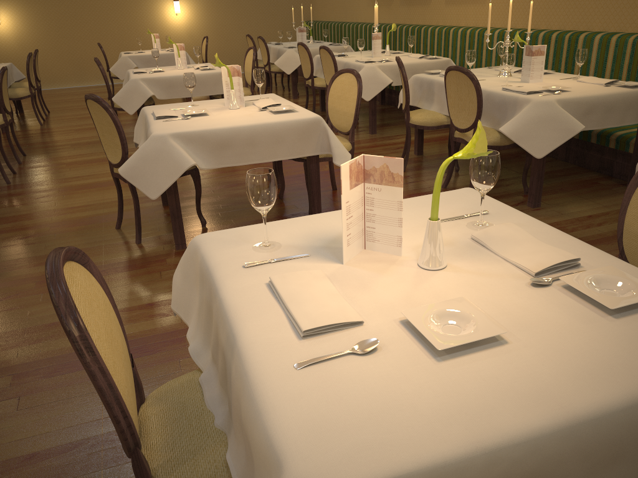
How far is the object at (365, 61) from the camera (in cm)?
627.7
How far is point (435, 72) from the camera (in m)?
5.03
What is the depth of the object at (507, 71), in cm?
415.2
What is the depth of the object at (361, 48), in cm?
648.9
